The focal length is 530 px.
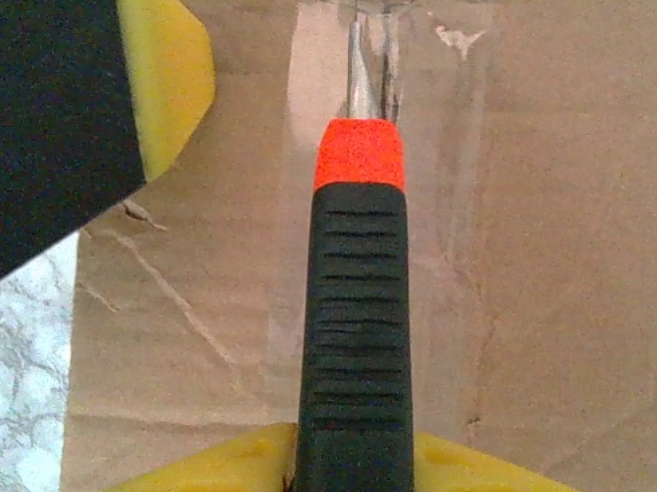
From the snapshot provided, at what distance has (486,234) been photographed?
103 millimetres

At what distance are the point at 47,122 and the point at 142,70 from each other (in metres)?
0.016

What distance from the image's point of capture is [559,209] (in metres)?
0.108

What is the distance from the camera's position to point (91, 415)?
118 millimetres

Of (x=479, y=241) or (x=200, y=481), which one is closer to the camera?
(x=200, y=481)

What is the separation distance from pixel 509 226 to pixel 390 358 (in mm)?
54

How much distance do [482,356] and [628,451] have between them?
1.34 inches

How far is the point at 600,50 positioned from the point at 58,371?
290 mm

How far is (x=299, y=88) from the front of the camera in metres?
0.110

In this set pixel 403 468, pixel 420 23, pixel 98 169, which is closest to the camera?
pixel 403 468

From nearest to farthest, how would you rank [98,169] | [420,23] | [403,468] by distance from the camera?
[403,468] → [98,169] → [420,23]

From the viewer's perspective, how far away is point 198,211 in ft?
0.389

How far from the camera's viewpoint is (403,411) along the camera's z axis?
6.2cm

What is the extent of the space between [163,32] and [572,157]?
0.270 ft

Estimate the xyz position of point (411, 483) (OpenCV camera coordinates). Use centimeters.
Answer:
(1.0, 2.8, 6.1)

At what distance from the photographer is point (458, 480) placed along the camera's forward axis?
70 mm

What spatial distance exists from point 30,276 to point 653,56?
0.299 m

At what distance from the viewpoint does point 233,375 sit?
4.57 inches

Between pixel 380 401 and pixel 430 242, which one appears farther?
pixel 430 242

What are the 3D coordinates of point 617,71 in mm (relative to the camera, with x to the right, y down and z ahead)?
(61, -37, 109)

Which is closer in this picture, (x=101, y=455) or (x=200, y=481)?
(x=200, y=481)

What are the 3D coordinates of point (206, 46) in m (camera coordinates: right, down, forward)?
(-0.025, -0.041, 0.108)

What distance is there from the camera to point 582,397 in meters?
0.106
